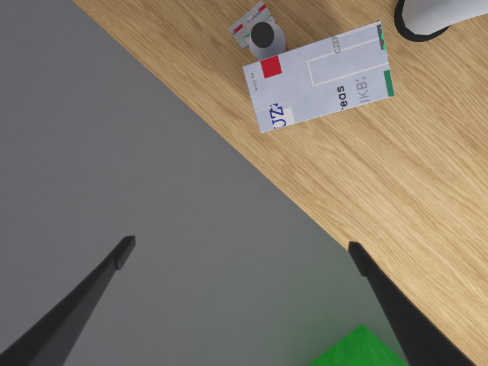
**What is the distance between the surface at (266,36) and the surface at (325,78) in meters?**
~0.11 m.

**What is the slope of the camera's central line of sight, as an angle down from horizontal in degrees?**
~72°.

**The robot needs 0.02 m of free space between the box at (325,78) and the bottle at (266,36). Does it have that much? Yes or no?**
No.

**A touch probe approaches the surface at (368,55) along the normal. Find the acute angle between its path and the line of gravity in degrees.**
~0°.

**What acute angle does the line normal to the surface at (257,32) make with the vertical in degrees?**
~0°.

